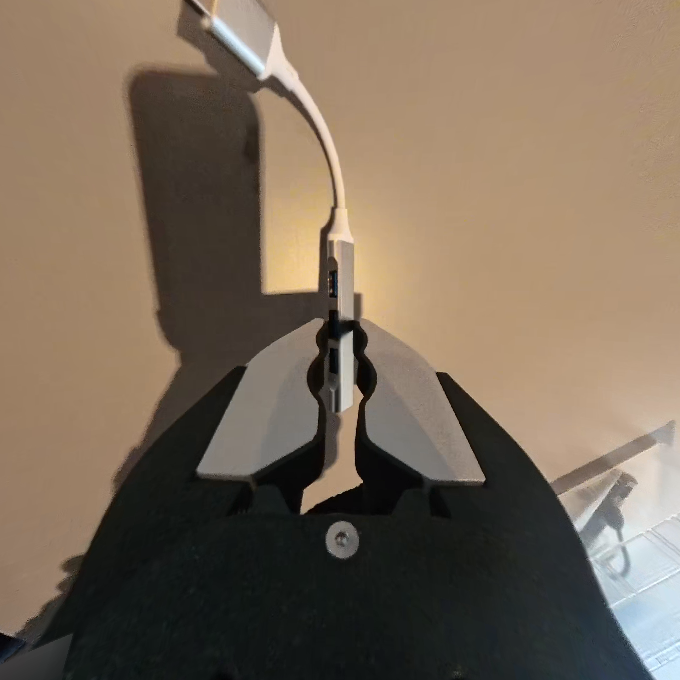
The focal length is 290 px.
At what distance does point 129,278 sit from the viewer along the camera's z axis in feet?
0.430

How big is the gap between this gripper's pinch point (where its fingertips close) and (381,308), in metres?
0.031

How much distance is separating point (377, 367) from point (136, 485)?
70 millimetres

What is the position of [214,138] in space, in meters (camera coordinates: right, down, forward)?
(-0.052, -0.084, 0.119)

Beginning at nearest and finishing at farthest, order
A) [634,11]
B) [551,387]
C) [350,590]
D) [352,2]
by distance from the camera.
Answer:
[350,590] → [352,2] → [634,11] → [551,387]

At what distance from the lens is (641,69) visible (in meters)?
0.144

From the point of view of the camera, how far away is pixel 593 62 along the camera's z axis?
0.454 ft

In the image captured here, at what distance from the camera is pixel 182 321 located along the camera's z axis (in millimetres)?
143

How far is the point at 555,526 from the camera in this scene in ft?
0.186

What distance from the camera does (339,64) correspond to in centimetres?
11.9

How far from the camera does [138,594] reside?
43 mm

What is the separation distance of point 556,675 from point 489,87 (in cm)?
19.3

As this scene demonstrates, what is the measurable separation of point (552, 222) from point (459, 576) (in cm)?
19.1

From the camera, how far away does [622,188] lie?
16.7 cm

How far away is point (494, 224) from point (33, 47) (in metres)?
0.204

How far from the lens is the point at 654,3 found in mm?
134

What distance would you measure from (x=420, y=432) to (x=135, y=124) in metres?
0.154

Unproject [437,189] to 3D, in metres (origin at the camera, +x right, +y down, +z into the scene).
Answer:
(0.050, -0.077, 0.146)

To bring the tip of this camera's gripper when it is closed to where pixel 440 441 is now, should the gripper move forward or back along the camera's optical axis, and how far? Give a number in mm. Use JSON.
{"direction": "back", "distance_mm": 72}

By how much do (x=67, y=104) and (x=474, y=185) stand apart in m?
0.176

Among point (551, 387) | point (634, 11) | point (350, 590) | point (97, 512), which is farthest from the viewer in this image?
point (551, 387)

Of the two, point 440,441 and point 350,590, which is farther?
point 440,441

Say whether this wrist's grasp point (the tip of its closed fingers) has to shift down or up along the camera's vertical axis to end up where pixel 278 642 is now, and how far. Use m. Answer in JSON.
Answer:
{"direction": "down", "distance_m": 0.050}

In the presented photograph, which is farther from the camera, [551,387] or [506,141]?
[551,387]

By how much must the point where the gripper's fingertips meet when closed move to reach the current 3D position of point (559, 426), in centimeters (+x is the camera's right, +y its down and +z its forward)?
(18.0, 7.9, 9.1)

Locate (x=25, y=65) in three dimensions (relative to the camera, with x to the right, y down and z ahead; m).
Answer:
(-0.110, -0.096, 0.100)
